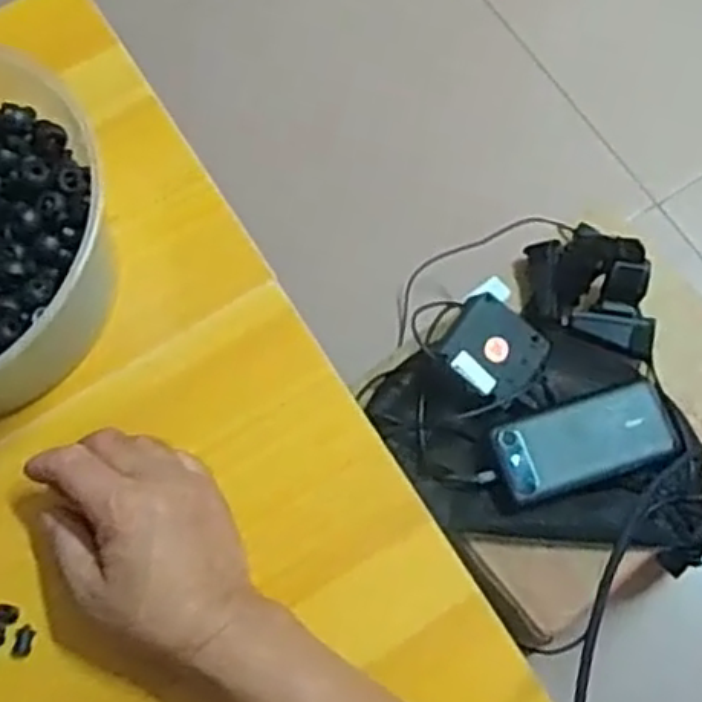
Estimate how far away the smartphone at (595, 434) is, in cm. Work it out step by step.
Edge pixels: (498, 472), (668, 416)
Physical size across the line of sight ≈ 15.1 cm
Size in pixels = √((668 - 498)² + (472 - 416)²) = 179 px
Focal length ≈ 940 px
Depth = focal length · physical size / size in pixels = 940 · 15.1 / 179 = 79.3 cm
